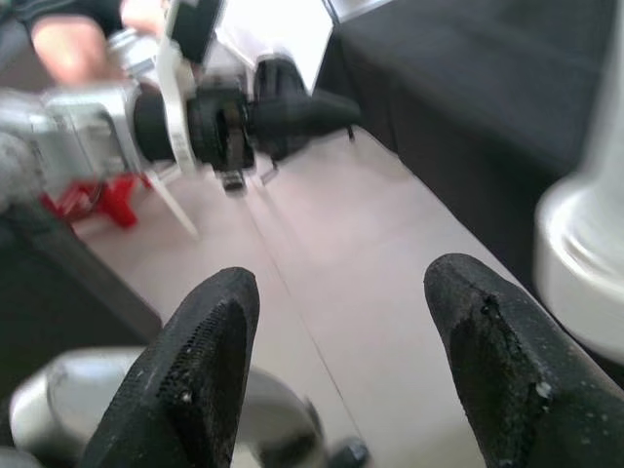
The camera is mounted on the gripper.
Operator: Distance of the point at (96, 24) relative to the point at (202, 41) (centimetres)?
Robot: 90.7
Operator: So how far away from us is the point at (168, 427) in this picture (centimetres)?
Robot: 6.0
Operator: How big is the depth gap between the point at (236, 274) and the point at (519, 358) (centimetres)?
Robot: 3.3
